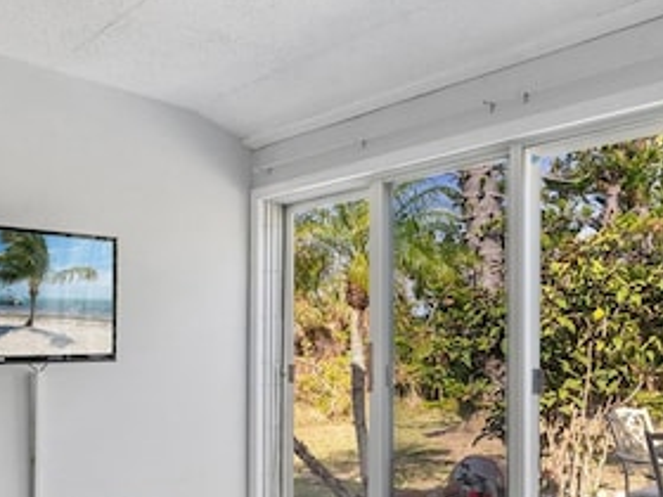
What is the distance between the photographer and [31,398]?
366cm

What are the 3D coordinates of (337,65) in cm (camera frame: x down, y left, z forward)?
(-83, -5, 353)

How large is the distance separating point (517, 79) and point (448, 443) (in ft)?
5.61

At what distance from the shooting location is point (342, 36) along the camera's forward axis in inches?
128

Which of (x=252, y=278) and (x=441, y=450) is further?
(x=252, y=278)

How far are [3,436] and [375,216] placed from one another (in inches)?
80.9

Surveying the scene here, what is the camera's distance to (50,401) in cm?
370

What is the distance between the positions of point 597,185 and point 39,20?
2392 millimetres

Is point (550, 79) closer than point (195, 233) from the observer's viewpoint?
Yes

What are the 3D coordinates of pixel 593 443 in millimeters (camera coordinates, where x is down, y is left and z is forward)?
(834, -1120, 2920)

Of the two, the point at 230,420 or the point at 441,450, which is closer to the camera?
the point at 441,450

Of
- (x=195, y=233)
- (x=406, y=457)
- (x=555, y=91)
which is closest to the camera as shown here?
(x=555, y=91)

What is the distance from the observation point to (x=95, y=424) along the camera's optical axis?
3.83 meters

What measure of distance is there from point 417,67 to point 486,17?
0.56 m

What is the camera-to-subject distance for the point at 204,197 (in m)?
4.40

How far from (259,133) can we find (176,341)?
1306 mm

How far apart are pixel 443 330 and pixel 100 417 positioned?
180cm

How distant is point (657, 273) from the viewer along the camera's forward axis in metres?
2.74

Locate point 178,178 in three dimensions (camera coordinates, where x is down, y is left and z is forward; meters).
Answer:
(-0.36, 0.81, 4.30)

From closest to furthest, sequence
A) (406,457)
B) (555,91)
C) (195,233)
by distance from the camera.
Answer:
(555,91) → (406,457) → (195,233)

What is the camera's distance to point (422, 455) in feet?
11.6

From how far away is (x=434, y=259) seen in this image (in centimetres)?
359

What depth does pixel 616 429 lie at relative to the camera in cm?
284
